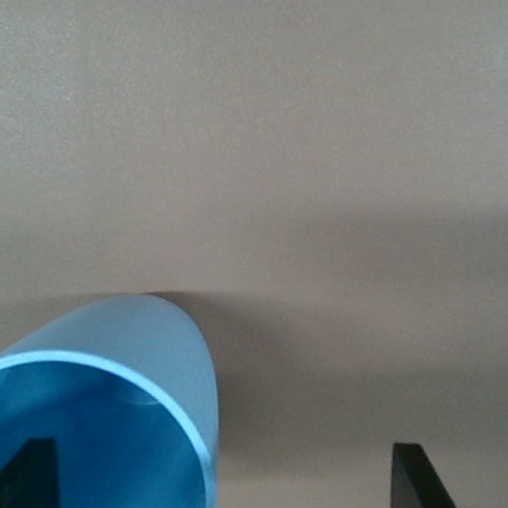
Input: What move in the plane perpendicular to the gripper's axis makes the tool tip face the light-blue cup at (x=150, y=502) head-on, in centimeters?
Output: 2.9 cm left and 3.0 cm down.
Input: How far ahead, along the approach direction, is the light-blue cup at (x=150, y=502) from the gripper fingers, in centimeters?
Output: Approx. 2.7 cm.
